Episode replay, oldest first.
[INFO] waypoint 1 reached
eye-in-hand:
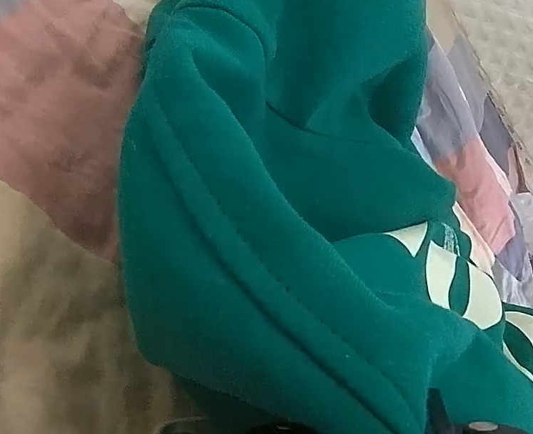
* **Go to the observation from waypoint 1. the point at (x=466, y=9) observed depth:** 107 cm
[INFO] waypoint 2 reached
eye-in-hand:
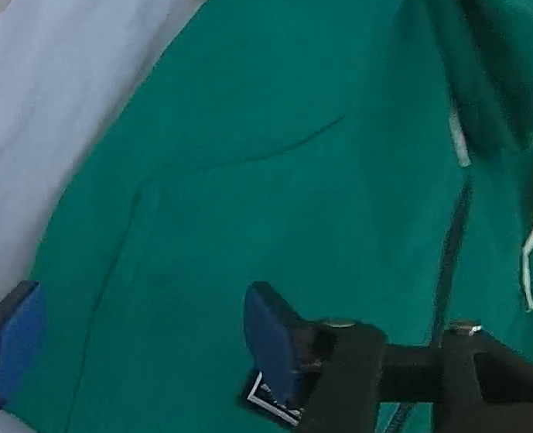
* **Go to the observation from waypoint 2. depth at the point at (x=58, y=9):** 26 cm
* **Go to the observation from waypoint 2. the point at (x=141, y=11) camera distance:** 29 cm
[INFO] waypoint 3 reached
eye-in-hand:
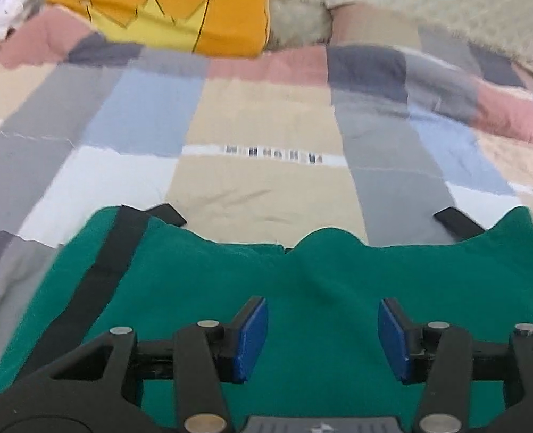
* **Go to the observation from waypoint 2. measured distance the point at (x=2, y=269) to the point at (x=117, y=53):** 12 cm
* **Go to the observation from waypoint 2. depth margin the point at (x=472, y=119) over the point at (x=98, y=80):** 16 cm
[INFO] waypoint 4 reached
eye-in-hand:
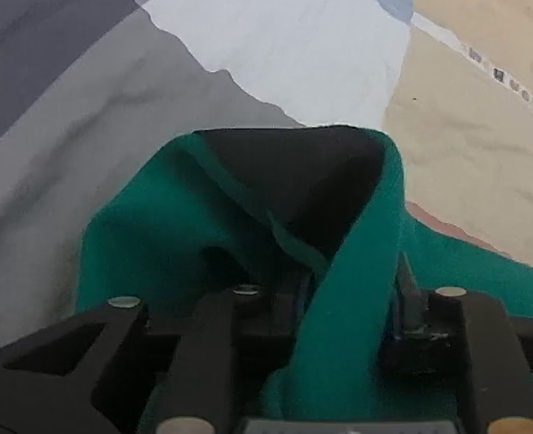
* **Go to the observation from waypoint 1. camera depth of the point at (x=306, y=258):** 11 cm
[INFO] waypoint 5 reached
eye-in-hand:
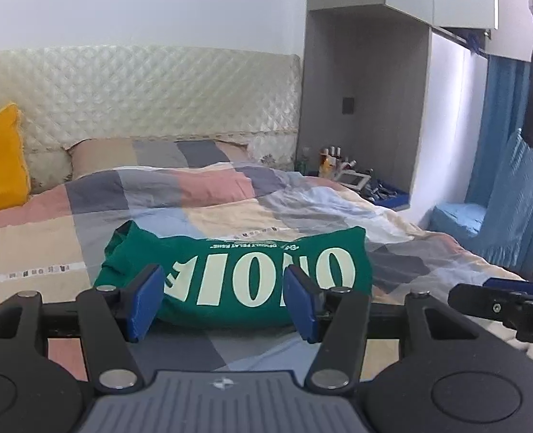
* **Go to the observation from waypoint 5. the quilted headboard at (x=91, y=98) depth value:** 112 cm
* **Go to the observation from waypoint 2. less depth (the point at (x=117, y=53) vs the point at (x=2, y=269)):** the point at (x=2, y=269)
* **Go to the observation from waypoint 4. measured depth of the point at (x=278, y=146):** 16 cm
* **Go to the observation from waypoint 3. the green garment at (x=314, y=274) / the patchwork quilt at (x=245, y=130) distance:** 36 cm
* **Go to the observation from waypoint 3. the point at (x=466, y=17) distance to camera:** 95 cm
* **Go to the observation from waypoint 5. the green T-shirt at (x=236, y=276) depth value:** 61 cm
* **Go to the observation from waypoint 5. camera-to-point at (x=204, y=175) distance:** 109 cm
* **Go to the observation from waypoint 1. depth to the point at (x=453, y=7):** 107 cm
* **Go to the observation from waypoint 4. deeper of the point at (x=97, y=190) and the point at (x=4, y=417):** the point at (x=97, y=190)
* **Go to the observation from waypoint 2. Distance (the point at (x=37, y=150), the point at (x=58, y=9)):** 7 cm
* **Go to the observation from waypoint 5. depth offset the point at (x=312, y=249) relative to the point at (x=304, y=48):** -83 cm
